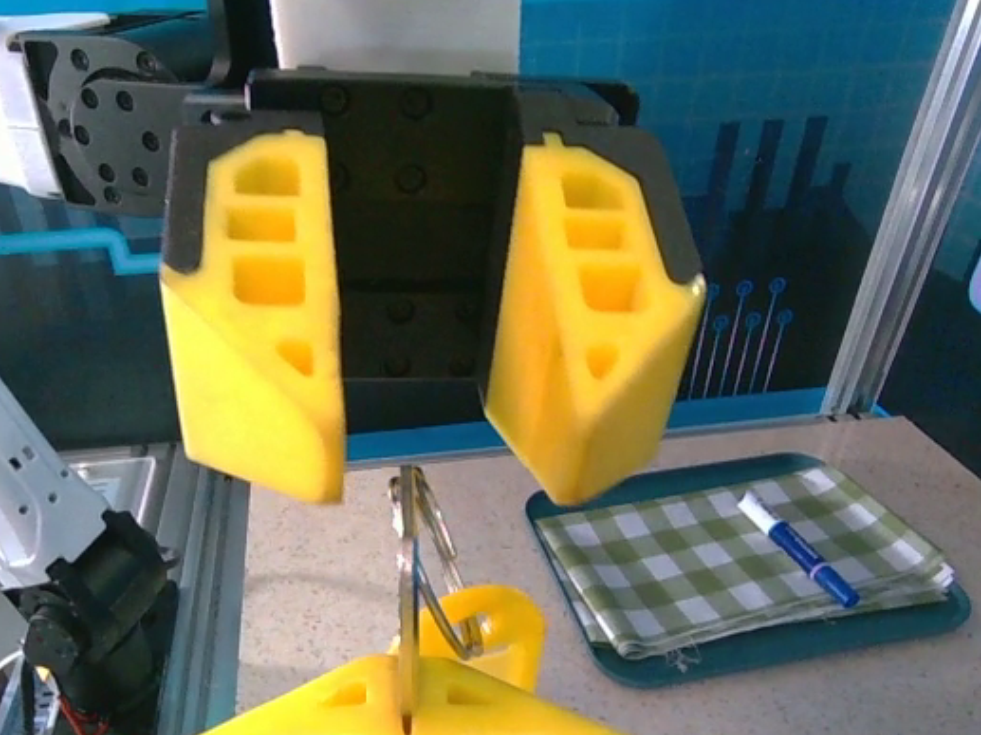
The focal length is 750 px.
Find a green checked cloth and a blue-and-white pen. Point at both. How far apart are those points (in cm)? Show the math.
Green checked cloth: pixel (668, 574), depth ≈ 61.2 cm
Blue-and-white pen: pixel (769, 523), depth ≈ 63.9 cm
Difference across the image ≈ 10.5 cm
Depth difference = 63.9 - 61.2 = 2.7 cm
Distance = √(difference across the image² + depth difference²) = √(10.5² + 2.7²) = 10.8 cm
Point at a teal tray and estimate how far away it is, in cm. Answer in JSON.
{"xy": [773, 646], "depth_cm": 55.2}
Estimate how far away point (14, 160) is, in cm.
26.7
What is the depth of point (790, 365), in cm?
84.9
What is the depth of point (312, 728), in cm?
7.3
